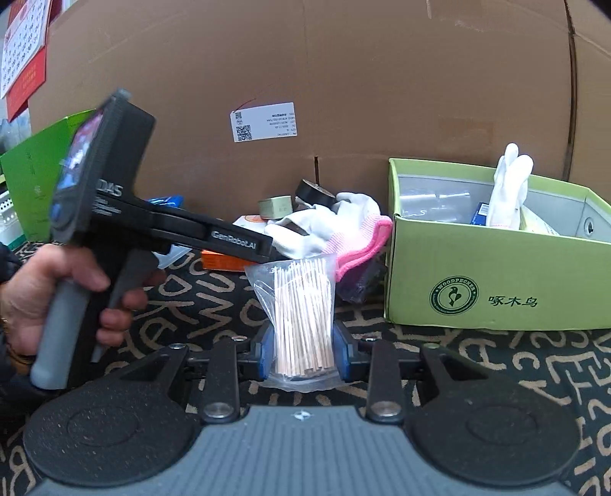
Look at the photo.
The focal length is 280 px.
Query: Find the distance between point (x=469, y=415) and point (x=212, y=117). Report lengths in centimetres. Return JSON.
Result: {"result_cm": 37.0}
Query: Which of the green shoebox near (x=497, y=275) and point (x=288, y=345) is at the front, depth-wise? Return JSON.
Result: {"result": "point (x=288, y=345)"}
Query: Which is farther from the spot the photo was taken from, point (x=179, y=369) or the patterned cloth near (x=506, y=350)? Return JSON.
Result: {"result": "patterned cloth near (x=506, y=350)"}
Query: Camera distance of point (x=212, y=117)? Report lengths in centimetres. Return JSON.
Result: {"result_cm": 31.3}
Query: i need the depth for point (x=469, y=415)
Report lengths in centimetres. Return JSON.
Result: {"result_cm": 4.7}
Query: closest to cam between point (x=122, y=327) and point (x=227, y=372)? Return JSON.
Result: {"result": "point (x=227, y=372)"}
